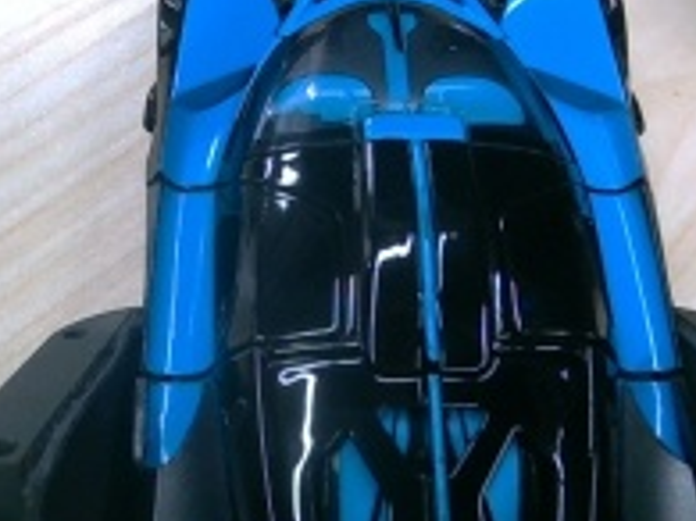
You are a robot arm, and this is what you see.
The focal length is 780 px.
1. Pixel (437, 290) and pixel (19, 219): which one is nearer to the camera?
pixel (437, 290)
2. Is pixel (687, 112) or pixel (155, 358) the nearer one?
pixel (155, 358)
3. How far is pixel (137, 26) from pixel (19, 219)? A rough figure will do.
42 millimetres
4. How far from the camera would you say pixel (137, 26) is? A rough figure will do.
138 millimetres
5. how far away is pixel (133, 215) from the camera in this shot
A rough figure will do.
120 millimetres
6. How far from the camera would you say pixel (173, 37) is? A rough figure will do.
91 millimetres
